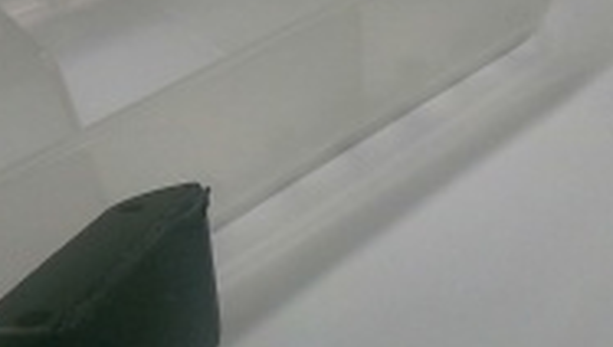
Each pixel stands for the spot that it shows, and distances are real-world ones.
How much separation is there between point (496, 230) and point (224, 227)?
0.239 ft

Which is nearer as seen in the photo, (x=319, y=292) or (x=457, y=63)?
(x=319, y=292)

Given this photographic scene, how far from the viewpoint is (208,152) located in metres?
0.172

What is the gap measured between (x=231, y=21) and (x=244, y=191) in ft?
0.243

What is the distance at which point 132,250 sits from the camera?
86 mm

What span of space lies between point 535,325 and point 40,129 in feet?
0.391

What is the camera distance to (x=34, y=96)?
159 millimetres

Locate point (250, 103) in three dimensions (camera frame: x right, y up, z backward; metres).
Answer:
(-0.012, 0.016, -0.173)

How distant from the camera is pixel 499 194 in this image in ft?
0.653

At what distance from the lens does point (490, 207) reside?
19.6cm

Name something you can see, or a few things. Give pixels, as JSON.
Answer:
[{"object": "clear plastic container", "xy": [152, 37]}]

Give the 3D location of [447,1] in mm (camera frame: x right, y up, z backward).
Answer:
(41, 49, -205)

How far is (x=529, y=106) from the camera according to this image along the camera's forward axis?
23.0cm

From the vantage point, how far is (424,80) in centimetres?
22.2

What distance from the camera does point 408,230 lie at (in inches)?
7.52

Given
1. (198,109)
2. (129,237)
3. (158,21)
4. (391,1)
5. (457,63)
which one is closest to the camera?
(129,237)

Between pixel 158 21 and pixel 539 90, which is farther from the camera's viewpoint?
pixel 158 21

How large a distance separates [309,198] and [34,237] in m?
0.075
